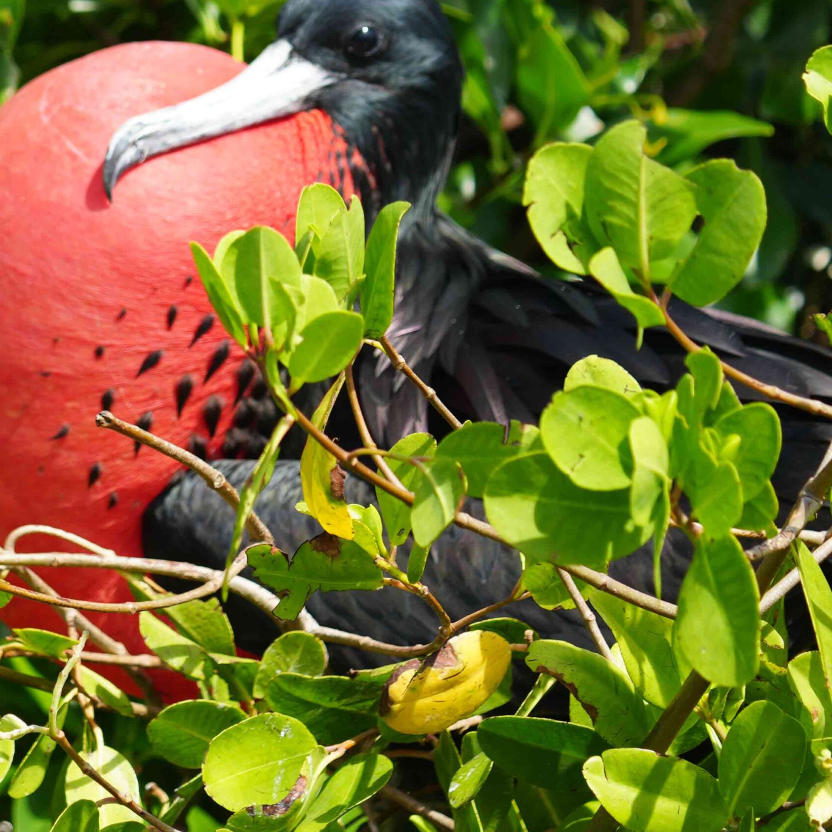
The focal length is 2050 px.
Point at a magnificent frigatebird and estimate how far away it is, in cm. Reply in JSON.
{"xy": [441, 297], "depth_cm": 84.1}
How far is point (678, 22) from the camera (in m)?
1.175
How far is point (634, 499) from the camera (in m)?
0.483
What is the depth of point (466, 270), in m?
0.859
